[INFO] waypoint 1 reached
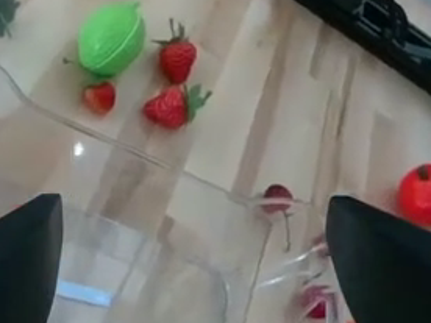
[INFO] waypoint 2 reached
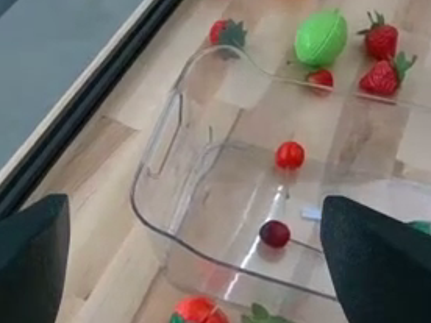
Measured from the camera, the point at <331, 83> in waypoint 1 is fifty-five centimetres away.
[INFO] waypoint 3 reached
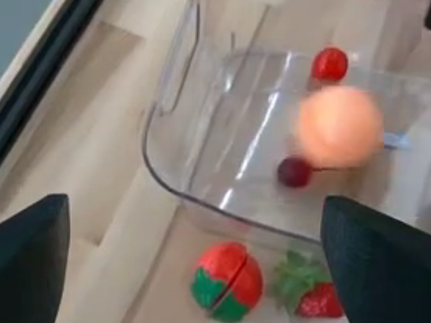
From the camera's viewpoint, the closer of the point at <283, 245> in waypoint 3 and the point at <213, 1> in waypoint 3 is the point at <283, 245> in waypoint 3.
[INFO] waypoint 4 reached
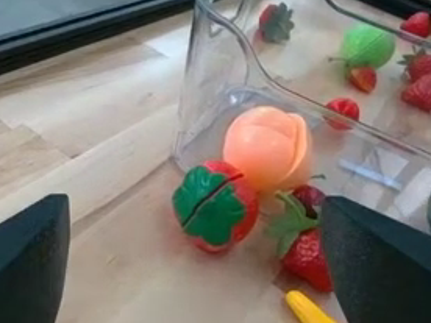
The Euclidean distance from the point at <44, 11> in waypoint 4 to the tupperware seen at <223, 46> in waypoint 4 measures one hundred ninety centimetres.
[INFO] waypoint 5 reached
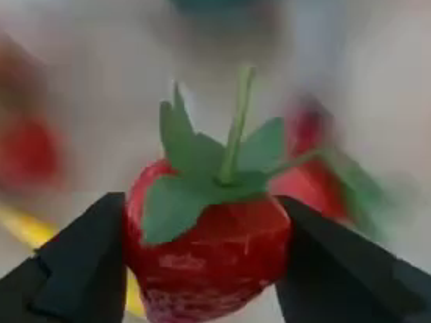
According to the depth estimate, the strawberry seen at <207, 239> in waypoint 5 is eight centimetres from the camera.
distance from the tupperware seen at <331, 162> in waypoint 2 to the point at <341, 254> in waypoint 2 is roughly thirty-seven centimetres
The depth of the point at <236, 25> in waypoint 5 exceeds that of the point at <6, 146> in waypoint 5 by four centimetres.
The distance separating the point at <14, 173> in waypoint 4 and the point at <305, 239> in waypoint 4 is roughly eighteen centimetres.
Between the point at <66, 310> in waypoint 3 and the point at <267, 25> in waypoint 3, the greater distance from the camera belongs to the point at <267, 25> in waypoint 3.
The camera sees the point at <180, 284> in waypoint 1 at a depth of thirty-six centimetres.
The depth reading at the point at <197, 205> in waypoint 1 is forty centimetres.
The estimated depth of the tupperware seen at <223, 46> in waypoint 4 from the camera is twenty-seven centimetres.
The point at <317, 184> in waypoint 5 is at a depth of seventeen centimetres.
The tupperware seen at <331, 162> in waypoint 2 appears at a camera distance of forty-seven centimetres.
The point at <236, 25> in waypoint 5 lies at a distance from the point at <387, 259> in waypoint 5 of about fifteen centimetres.
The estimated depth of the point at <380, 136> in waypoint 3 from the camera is thirty-three centimetres.
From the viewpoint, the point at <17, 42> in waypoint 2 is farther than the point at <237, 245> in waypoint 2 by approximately one hundred thirty-five centimetres.
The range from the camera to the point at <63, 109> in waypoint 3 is thirty-eight centimetres.
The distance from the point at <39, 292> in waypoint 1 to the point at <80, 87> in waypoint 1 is thirty-two centimetres.
